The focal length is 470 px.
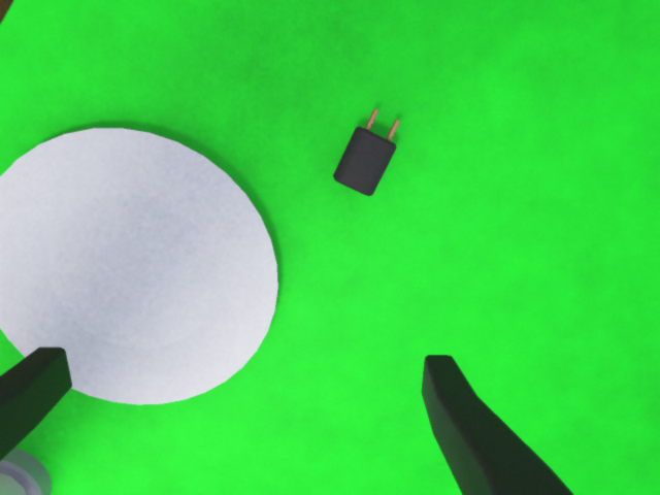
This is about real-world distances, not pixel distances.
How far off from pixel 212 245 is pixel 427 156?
7.71 inches

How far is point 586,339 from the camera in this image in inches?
17.49

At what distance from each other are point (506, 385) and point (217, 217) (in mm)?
320

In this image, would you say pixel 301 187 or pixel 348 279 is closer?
pixel 301 187

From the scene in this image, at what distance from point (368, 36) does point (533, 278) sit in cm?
25.4

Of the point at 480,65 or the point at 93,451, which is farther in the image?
the point at 93,451

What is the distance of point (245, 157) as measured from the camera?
0.381 m

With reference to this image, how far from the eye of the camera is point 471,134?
0.381m

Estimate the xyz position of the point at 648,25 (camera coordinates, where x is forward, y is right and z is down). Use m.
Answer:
(0.360, 0.246, -0.172)

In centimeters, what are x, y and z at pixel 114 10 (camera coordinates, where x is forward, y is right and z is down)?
(34.5, -15.9, -17.5)

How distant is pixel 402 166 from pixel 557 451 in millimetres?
344

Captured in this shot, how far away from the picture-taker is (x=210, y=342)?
16.57 inches

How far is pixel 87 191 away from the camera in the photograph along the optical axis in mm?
378

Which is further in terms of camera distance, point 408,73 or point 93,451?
point 93,451

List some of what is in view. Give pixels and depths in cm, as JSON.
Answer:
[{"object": "plate", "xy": [133, 265], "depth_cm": 40.2}, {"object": "plug", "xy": [365, 158], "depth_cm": 36.4}]

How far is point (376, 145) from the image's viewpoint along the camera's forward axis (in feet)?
1.185

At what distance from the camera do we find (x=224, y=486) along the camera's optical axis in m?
0.483

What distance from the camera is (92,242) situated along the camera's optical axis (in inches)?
15.52
